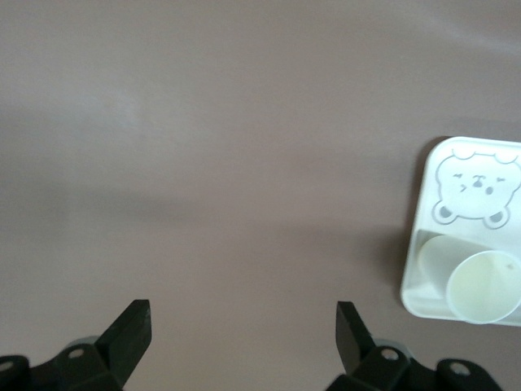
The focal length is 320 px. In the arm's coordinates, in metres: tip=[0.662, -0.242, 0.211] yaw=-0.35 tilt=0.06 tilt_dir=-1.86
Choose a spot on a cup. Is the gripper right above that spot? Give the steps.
Cup: at (470, 293)
Spot straight below the gripper: (253, 223)
Gap right in the image ≈ 0.227 m
Gap up in the image ≈ -0.066 m
Image right, in the arm's axes = (cos(yaw), sin(yaw)) = (cos(-0.35), sin(-0.35)) = (0.939, -0.343)
Image up, in the arm's axes = (-sin(yaw), cos(yaw)) = (0.343, 0.939)
Move = gap right × image right + gap up × image up = 0.227 × (0.939, -0.343) + (-0.066) × (0.343, 0.939) = (0.191, -0.140) m
Goal = tip + move = (0.662, -0.242) + (0.191, -0.140) = (0.853, -0.382) m
Distance to move = √(0.191² + (-0.140)²) = 0.237 m
Lined up (within 0.02 m)? 0.237 ≥ 0.02, so no
